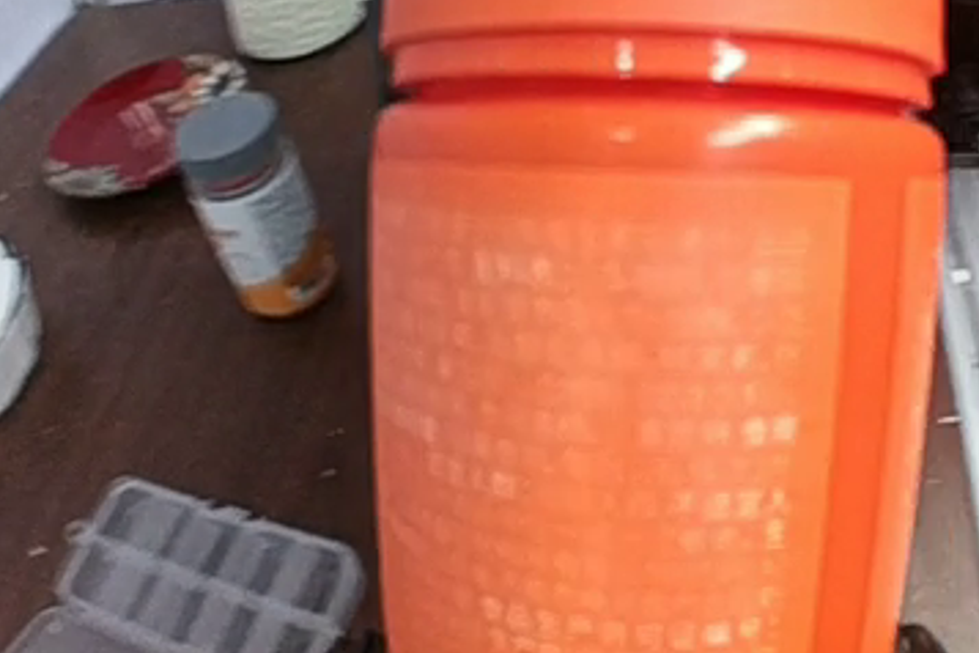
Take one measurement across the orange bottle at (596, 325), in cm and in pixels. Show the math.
Actual span ≈ 4.6 cm
Endpoints: (374, 325), (933, 325)
Span in pixels = 933 - 374 = 559 px
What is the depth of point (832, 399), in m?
0.06
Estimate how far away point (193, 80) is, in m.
0.61
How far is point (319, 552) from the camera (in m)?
0.35
